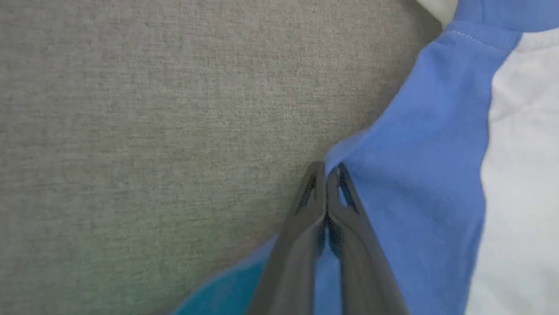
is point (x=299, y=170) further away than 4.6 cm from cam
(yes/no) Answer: yes
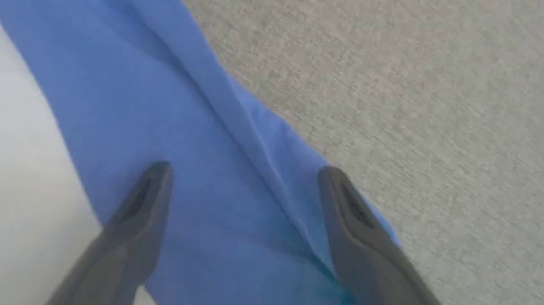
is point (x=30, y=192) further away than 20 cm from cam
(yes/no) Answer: no
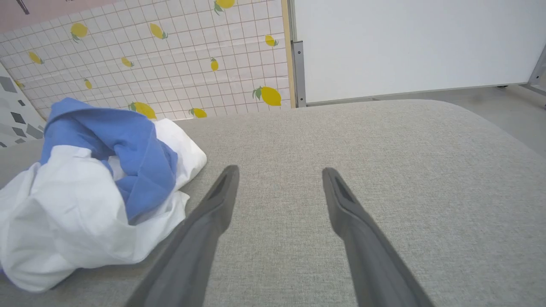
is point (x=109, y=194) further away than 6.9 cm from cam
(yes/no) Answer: yes
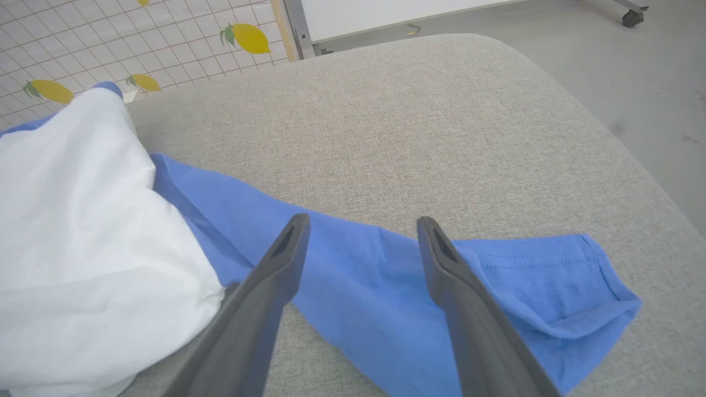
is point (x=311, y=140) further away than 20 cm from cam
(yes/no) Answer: yes
